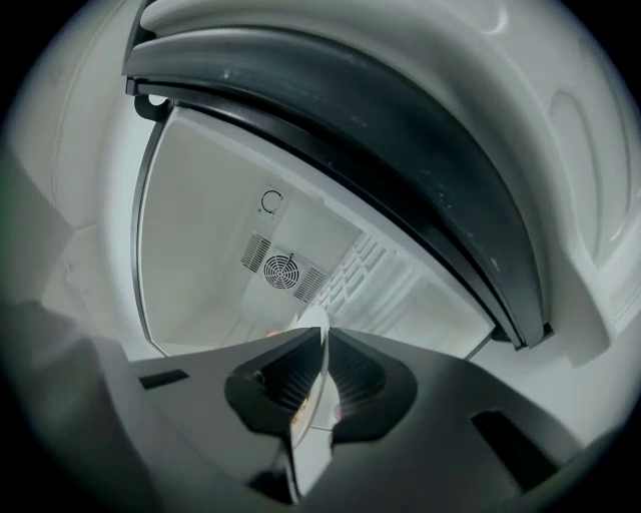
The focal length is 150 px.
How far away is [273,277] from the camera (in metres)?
0.33

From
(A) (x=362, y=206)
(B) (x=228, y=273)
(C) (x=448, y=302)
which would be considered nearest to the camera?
(A) (x=362, y=206)

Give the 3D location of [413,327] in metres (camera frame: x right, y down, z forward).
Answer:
(0.158, 0.129, 0.235)

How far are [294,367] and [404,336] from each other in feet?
0.81

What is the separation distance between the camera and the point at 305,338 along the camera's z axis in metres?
0.09

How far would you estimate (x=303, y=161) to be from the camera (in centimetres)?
8.1

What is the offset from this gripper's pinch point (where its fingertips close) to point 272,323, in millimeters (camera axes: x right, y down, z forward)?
(-133, 129, 269)

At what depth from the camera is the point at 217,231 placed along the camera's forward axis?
0.25 metres

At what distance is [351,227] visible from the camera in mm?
293

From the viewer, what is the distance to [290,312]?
364 mm

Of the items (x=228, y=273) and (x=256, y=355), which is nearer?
(x=256, y=355)

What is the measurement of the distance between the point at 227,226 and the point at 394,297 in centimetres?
38.5

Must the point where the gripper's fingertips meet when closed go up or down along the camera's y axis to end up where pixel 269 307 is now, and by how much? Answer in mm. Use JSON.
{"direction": "down", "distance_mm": 79}

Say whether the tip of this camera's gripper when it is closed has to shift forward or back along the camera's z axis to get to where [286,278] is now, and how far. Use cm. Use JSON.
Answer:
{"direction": "forward", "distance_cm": 22.2}

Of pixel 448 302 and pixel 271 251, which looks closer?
pixel 448 302

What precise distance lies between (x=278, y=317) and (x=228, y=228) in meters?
0.25

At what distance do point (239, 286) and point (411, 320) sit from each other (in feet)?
1.28

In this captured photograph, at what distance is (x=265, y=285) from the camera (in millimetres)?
343

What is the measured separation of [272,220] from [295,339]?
0.850ft

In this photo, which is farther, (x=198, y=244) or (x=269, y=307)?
(x=269, y=307)

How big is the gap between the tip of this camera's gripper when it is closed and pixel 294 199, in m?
0.24

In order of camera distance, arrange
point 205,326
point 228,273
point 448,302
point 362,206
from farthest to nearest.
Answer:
point 228,273
point 205,326
point 448,302
point 362,206

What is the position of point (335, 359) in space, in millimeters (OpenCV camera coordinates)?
(7, 73, 94)

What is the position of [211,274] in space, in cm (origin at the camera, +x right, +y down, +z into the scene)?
(-25.4, 4.2, 29.3)

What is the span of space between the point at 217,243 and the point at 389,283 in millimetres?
376

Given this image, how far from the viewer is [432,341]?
0.19 meters

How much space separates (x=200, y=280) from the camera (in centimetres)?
26.0
